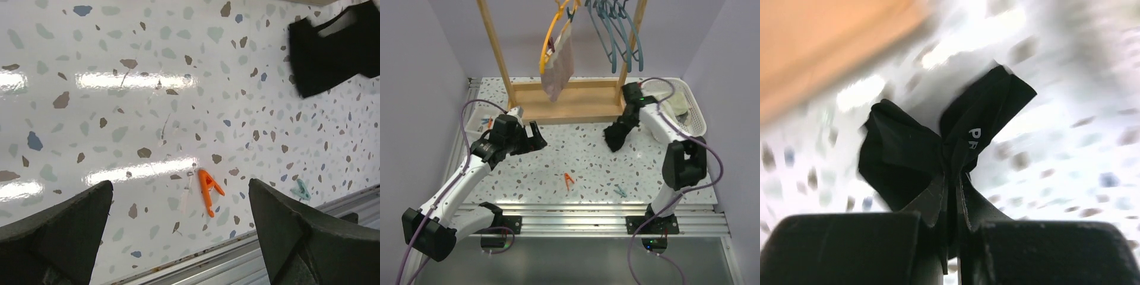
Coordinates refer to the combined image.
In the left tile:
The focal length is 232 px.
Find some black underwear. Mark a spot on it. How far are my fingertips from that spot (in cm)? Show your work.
Where the fingertips would meet: at (180, 182), depth ≈ 14.8 cm
Black underwear: at (332, 50), depth ≈ 38.6 cm
Forward = object depth − fingertip depth = 38.6 − 14.8 = 23.8 cm
Right of the fingertips ≈ 24.3 cm
Down from the fingertips ≈ -18.2 cm
Straight-line distance = √(forward² + right² + down²) = √(23.8² + 24.3² + (-18.2)²) = 38.6 cm
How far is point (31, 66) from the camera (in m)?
0.239
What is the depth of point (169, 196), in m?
0.332
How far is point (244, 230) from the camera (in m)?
0.410
